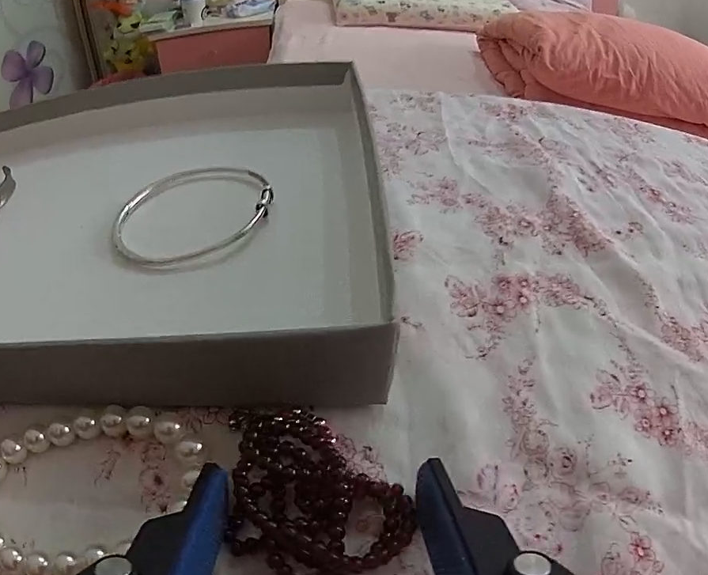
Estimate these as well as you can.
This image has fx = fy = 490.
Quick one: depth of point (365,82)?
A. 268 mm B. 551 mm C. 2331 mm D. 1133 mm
D. 1133 mm
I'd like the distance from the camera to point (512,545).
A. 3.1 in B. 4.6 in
A. 3.1 in
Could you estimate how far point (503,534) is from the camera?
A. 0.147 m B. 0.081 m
B. 0.081 m
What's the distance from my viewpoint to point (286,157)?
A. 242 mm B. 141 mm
A. 242 mm
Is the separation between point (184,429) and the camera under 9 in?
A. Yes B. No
A. Yes
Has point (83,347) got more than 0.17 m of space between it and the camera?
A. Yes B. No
B. No
